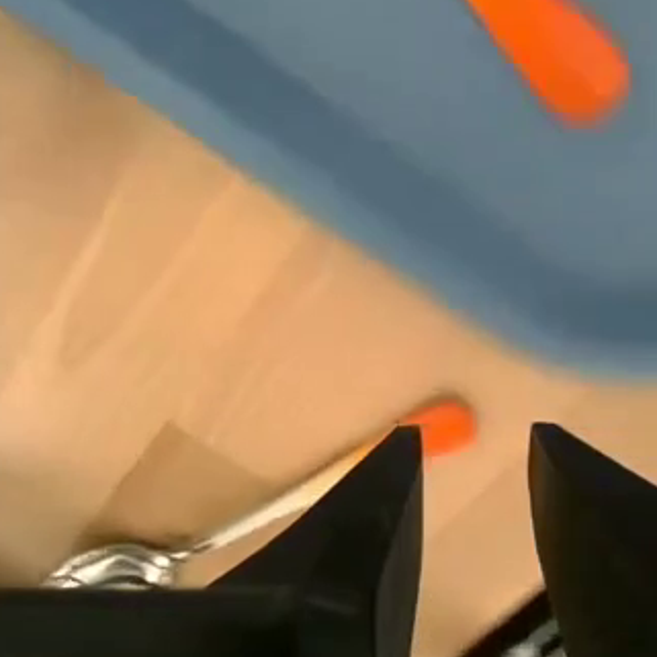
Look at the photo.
The spoon @ x=267, y=516 — how much sideways and how much up or down to line up? [inches]
Left: 2.3 inches and down: 3.2 inches.
Report the distance the spoon @ x=267, y=516 lies ahead of the fingertips along the gripper's heading. [inches]
Approximately 3.9 inches.
